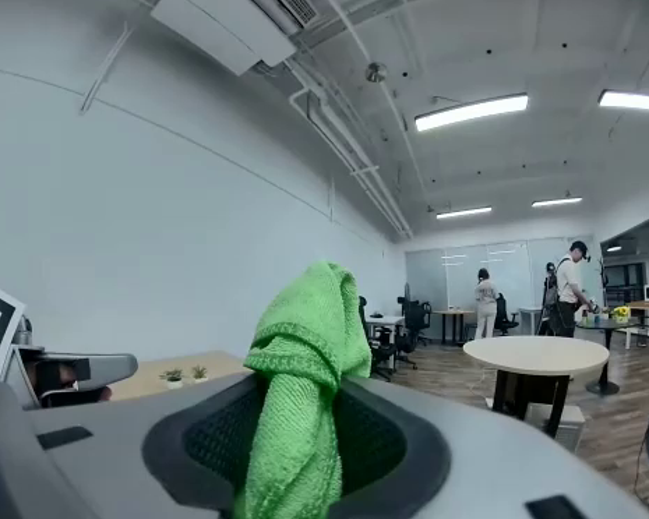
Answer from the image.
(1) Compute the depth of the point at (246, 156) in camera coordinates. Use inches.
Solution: 65.0 inches
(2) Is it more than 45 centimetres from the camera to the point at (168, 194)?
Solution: Yes
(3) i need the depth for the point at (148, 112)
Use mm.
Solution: 927 millimetres
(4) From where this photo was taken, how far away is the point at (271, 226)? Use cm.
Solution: 182.0 centimetres
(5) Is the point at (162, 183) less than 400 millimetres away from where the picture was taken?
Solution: No
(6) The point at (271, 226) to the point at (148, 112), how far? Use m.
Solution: 1.279 metres
